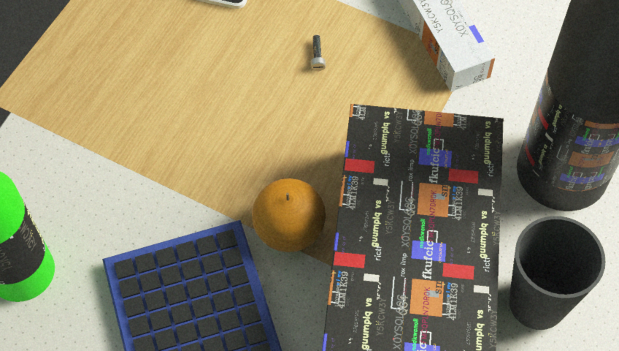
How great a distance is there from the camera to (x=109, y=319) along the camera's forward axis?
94.0cm

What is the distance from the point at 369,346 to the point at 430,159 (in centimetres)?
18.1

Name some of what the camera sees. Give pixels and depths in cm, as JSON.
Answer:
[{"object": "bolt", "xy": [317, 58], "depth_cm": 105.6}]

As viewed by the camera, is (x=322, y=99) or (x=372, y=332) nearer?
(x=372, y=332)

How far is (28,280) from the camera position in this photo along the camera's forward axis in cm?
92.1

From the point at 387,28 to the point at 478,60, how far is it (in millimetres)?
112

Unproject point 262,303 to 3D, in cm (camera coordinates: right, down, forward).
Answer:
(-4.2, 11.3, 93.2)

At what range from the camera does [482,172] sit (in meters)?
0.914

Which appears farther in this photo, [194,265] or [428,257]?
[194,265]

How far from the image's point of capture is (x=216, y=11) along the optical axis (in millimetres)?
1105

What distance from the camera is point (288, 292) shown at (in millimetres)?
951

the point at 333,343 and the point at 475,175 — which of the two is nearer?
the point at 333,343

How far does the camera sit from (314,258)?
96.8 cm

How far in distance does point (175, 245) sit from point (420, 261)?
0.228 metres

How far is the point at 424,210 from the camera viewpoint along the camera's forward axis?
0.896m

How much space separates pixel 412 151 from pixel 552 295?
176 mm

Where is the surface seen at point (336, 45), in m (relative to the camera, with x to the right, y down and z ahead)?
(0.027, -0.133, 1.083)

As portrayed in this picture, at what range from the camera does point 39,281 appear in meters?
0.935
